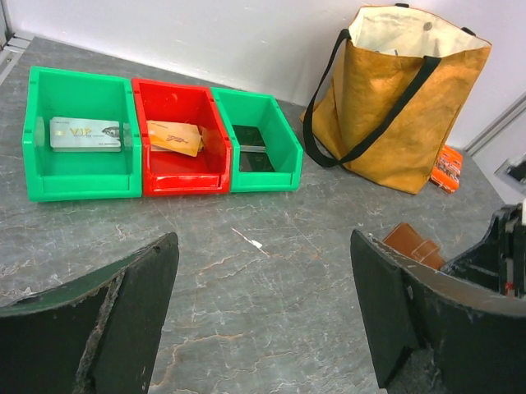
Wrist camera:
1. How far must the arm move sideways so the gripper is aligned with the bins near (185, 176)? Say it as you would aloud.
Left: eleven centimetres.
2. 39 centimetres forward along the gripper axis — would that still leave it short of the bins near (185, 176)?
No.
